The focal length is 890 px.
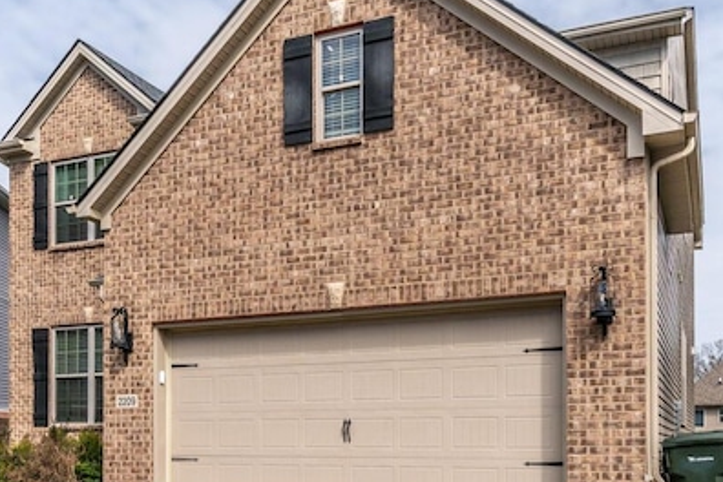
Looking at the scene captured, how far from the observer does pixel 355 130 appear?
10.9 metres

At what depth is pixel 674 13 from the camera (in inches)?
457

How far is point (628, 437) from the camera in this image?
903cm

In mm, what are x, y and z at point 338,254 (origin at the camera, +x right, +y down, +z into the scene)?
(-275, 163, 10694)

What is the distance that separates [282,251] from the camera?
11.0m

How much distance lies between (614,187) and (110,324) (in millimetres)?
6743

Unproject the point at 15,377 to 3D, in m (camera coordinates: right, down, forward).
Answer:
(-6.60, 2.59, 16.93)

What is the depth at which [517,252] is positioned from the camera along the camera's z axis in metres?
9.75

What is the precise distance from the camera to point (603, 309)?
29.6 ft

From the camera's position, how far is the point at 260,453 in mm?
11111

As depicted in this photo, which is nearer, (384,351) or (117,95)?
(384,351)

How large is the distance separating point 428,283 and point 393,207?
1.02 metres

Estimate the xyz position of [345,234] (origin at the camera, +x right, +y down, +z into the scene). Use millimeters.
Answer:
(-187, -79, 10688)

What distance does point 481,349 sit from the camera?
10039mm

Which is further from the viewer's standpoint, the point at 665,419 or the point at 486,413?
the point at 665,419

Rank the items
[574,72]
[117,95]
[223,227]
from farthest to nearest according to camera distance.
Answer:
1. [117,95]
2. [223,227]
3. [574,72]

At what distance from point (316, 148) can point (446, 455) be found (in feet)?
13.1

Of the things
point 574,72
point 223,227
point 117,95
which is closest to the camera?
point 574,72

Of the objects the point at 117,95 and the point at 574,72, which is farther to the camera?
the point at 117,95

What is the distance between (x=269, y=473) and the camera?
11.0 metres

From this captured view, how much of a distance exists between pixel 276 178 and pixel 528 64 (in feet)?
11.3

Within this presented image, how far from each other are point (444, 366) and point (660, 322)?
9.27 feet

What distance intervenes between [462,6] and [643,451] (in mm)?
5328
